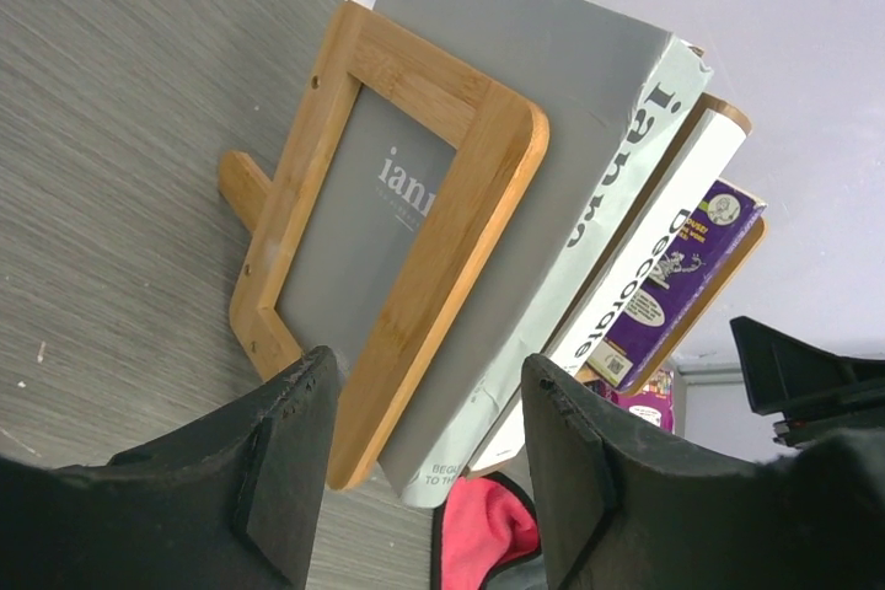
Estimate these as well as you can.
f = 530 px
How far are you from the white Decorate book seen at [623, 280]? Measure from the fingertips. In m, please. No need to be exact. Digits only. -> 0.12
Which side would I find the grey book seen at [568, 62] on relative to my fingers, left or right? -> right
